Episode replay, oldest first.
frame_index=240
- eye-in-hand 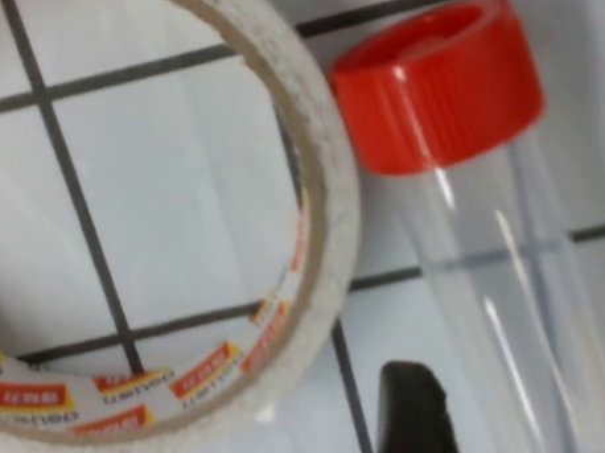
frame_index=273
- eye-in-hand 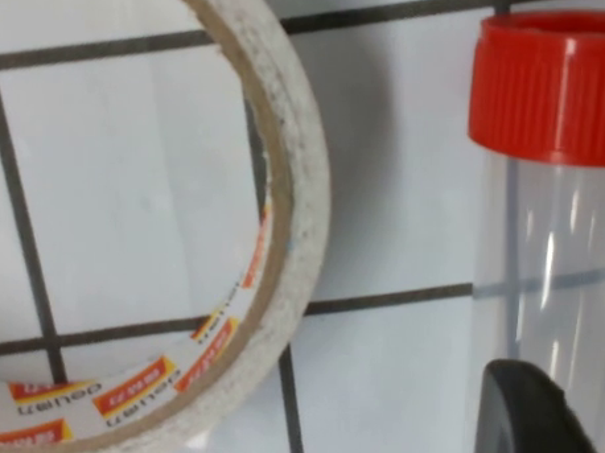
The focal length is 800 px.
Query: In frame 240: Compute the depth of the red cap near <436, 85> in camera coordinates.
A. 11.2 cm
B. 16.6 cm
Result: A. 11.2 cm
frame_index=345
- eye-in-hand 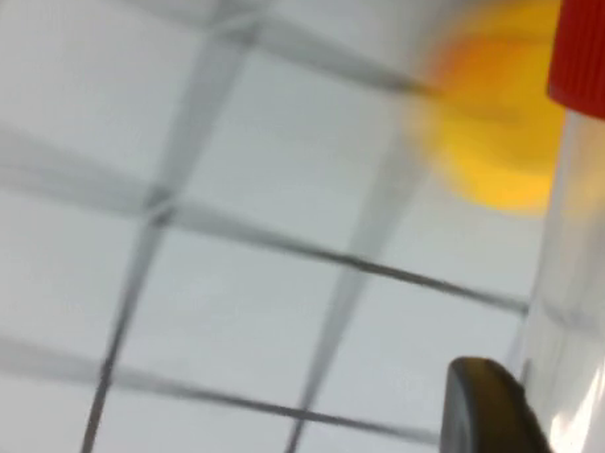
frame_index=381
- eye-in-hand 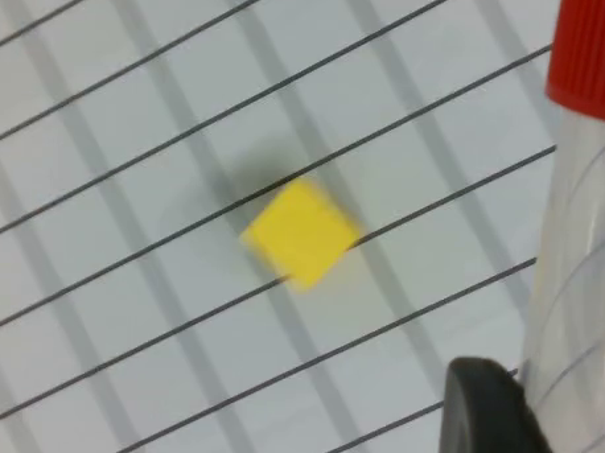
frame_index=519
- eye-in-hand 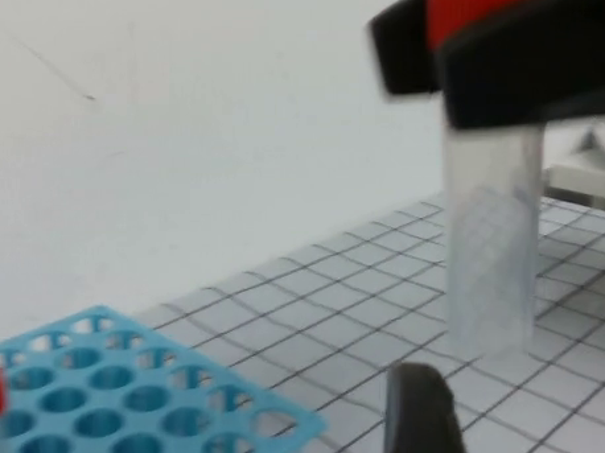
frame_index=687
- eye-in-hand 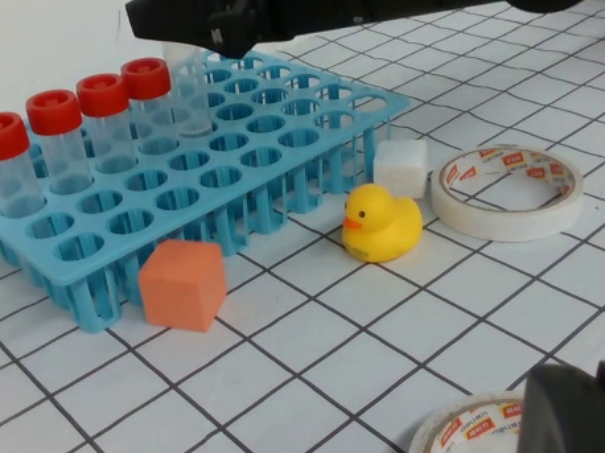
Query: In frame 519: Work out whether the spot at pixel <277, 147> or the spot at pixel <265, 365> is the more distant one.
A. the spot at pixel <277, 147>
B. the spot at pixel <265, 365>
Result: A. the spot at pixel <277, 147>
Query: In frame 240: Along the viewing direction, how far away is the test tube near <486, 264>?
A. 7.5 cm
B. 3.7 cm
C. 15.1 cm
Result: C. 15.1 cm
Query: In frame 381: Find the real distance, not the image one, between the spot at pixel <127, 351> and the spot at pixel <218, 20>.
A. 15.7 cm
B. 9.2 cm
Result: A. 15.7 cm
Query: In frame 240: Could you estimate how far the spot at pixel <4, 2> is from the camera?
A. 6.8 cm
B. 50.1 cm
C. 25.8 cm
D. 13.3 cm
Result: D. 13.3 cm
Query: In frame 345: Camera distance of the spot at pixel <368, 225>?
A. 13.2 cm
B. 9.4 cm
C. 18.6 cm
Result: C. 18.6 cm
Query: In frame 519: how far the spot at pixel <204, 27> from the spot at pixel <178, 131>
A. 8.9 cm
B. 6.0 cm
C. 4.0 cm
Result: A. 8.9 cm
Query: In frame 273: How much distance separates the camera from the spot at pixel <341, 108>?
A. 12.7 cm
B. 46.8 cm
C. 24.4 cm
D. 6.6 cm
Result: A. 12.7 cm
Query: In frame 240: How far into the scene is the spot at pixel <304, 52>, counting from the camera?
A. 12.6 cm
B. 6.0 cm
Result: A. 12.6 cm
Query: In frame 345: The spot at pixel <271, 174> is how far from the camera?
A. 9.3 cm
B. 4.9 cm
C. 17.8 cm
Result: C. 17.8 cm
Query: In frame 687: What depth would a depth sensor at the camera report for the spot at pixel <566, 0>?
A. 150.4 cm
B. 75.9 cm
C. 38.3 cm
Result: C. 38.3 cm
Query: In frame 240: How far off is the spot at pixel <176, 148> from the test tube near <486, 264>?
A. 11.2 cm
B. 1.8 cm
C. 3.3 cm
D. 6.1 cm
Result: D. 6.1 cm
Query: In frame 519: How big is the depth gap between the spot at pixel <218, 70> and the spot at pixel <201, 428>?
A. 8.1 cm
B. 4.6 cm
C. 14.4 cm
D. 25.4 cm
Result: D. 25.4 cm
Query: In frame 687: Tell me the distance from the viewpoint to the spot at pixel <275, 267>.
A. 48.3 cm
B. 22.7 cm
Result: A. 48.3 cm
